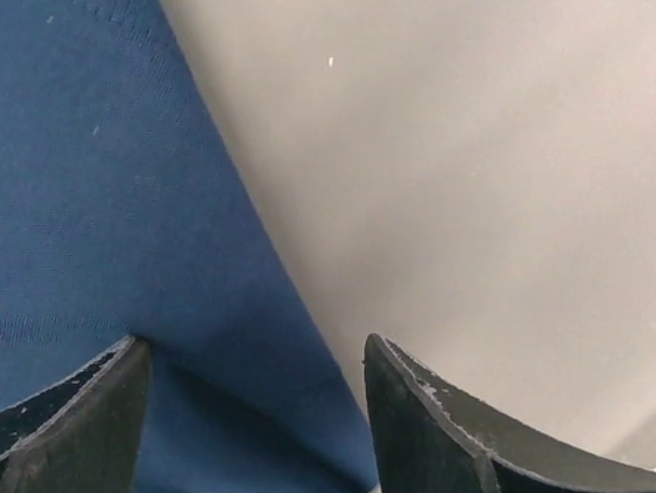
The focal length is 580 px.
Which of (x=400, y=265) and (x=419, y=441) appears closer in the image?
(x=419, y=441)

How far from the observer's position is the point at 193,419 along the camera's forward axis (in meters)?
0.15

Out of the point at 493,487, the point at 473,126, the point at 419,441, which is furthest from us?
the point at 473,126

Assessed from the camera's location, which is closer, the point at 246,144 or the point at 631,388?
the point at 246,144

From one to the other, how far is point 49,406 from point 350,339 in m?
0.09

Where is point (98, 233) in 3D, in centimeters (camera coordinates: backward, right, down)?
(-14.0, -5.7, -0.3)

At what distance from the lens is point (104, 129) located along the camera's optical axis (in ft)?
0.45

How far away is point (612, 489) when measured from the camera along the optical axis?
0.189 feet

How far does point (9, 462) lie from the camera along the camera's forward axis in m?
0.07

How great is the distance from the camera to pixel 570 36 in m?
0.16

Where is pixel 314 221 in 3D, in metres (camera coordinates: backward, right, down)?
(-0.153, -0.004, -0.007)

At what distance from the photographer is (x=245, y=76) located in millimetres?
142

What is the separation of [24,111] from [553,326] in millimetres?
156

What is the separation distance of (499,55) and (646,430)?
12.9 centimetres

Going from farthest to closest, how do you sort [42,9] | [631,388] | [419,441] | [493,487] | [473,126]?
[631,388] > [473,126] > [42,9] > [419,441] > [493,487]

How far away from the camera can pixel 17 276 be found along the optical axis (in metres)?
0.14

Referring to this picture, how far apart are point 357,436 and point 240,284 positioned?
0.06 metres

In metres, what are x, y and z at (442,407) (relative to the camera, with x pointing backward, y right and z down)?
(-0.098, 0.019, 0.027)

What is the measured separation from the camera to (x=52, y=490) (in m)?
0.08

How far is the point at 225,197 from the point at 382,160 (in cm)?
4.2

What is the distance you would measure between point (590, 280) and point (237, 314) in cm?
10.3

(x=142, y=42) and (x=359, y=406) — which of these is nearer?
(x=142, y=42)

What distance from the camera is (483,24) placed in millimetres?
154
